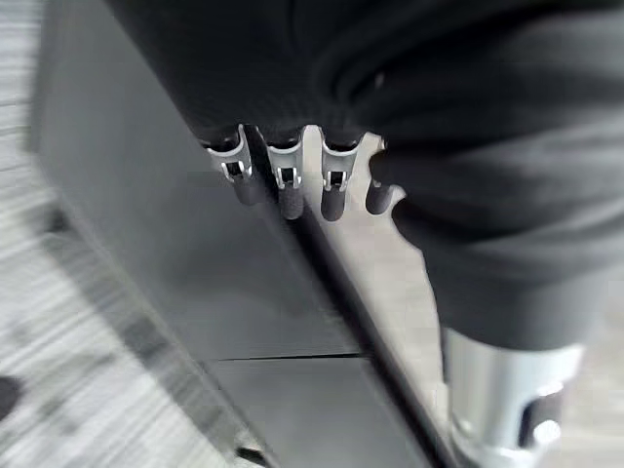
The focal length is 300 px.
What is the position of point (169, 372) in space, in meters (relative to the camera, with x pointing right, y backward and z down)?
(-0.334, -0.689, 0.266)

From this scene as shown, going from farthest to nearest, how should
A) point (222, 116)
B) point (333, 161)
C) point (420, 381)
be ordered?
1. point (420, 381)
2. point (333, 161)
3. point (222, 116)

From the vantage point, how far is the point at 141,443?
622mm

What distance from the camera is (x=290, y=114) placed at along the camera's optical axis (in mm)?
73

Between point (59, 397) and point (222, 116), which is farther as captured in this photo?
point (59, 397)

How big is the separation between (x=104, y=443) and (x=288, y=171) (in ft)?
2.253

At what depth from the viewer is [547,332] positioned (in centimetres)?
6.2

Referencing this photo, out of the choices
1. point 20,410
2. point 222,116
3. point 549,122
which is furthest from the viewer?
point 20,410

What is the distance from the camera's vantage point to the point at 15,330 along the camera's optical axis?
0.518 metres

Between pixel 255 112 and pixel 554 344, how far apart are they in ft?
0.278

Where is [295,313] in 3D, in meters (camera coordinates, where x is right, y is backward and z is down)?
(-0.025, -0.348, 0.068)

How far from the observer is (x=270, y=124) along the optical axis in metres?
0.080

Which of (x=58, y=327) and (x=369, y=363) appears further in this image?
(x=58, y=327)

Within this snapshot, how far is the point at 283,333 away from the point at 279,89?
1.130ft

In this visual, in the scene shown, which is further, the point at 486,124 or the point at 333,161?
the point at 333,161

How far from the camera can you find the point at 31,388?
0.518 m

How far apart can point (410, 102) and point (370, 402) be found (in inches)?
15.17

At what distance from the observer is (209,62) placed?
0.214 feet

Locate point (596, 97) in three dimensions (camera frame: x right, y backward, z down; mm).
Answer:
(38, -41, -21)

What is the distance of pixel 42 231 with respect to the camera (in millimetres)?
577

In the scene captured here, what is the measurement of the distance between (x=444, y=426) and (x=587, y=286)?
35.8 centimetres

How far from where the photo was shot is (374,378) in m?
0.348
